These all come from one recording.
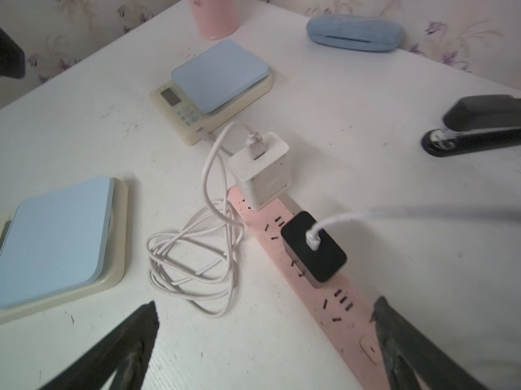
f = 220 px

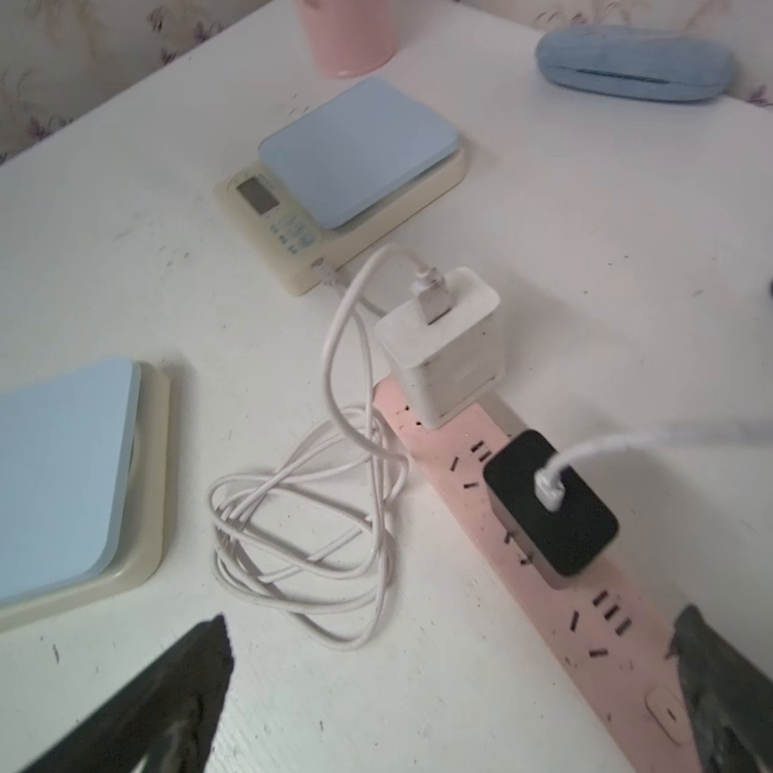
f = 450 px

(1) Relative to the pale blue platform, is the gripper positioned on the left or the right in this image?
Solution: right
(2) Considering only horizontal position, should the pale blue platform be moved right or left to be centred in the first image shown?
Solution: right
